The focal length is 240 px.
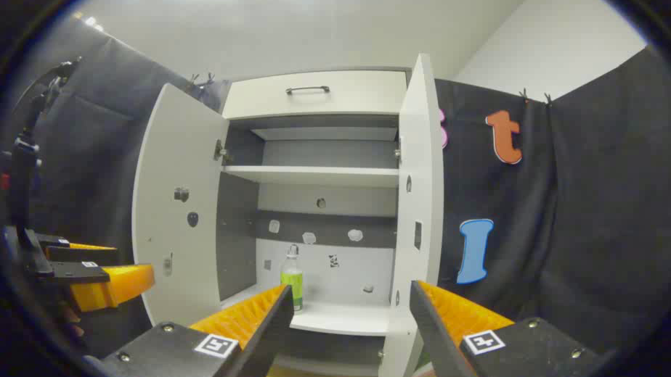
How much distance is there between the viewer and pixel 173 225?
0.381 meters

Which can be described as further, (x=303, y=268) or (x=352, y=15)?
(x=352, y=15)

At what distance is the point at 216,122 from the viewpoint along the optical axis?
513 mm

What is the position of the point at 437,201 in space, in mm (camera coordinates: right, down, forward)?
(111, 17, 236)

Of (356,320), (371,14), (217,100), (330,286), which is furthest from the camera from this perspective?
(371,14)

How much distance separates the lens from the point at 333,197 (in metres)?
0.778

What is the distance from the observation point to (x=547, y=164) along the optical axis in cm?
72.7

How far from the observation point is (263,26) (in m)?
1.434

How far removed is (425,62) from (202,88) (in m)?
1.095

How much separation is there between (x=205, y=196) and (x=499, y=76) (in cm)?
191.8

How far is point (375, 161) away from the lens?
77.3 centimetres

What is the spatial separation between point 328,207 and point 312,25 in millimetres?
1758

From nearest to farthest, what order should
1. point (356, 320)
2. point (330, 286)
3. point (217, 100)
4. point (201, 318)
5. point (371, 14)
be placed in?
point (201, 318)
point (356, 320)
point (330, 286)
point (217, 100)
point (371, 14)

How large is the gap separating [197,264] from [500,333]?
22.44 inches

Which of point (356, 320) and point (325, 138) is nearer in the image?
point (356, 320)

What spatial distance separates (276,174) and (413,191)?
1.227ft

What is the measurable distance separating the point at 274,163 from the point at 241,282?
1.598ft

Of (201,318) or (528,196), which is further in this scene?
(528,196)

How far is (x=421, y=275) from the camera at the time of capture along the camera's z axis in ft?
0.806

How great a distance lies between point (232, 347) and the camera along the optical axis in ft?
0.206

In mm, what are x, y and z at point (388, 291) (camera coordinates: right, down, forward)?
(177, 406, 716)

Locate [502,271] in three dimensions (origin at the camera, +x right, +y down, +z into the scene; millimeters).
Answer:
(697, 401, 739)

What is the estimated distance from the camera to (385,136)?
2.356 feet
